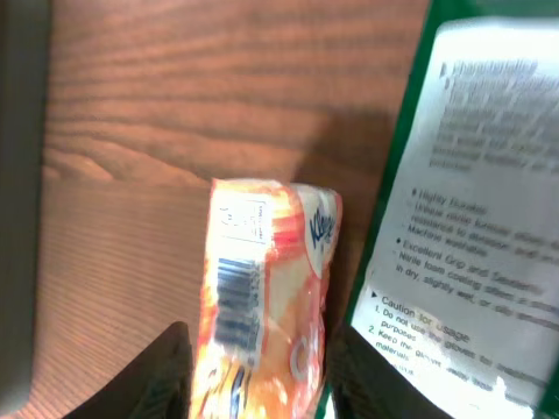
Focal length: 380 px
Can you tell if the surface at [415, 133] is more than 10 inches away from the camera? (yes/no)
No.

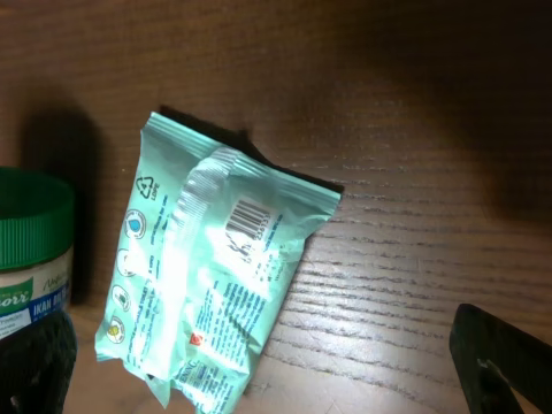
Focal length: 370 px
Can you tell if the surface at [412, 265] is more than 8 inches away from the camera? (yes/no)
No.

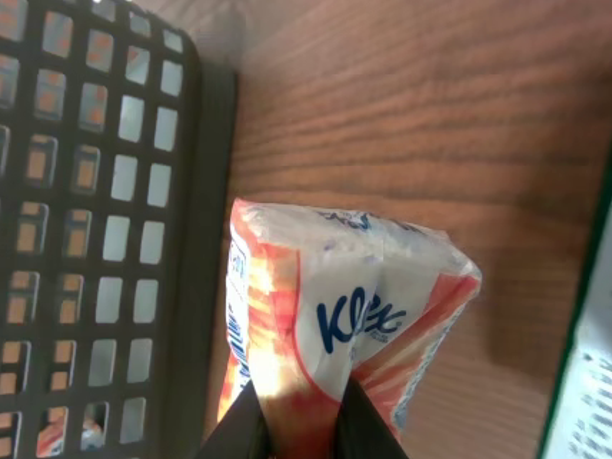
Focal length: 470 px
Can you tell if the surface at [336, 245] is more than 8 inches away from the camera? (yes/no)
No.

